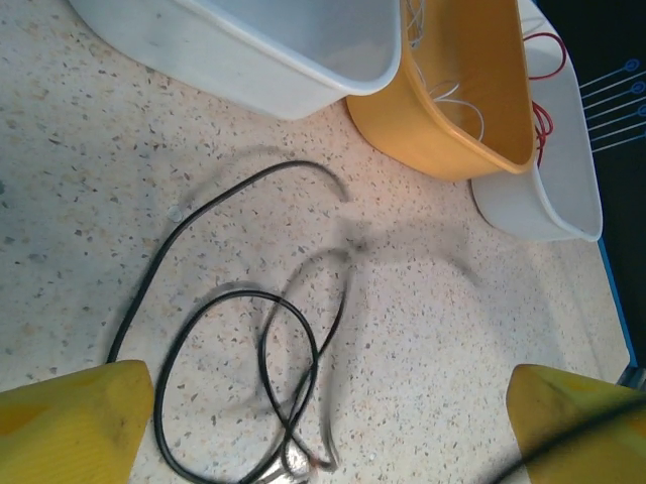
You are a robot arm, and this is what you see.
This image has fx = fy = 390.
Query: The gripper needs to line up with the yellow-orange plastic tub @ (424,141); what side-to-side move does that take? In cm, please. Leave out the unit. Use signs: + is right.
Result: 6.0
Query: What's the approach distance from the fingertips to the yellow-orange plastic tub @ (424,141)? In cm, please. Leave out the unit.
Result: 18.7
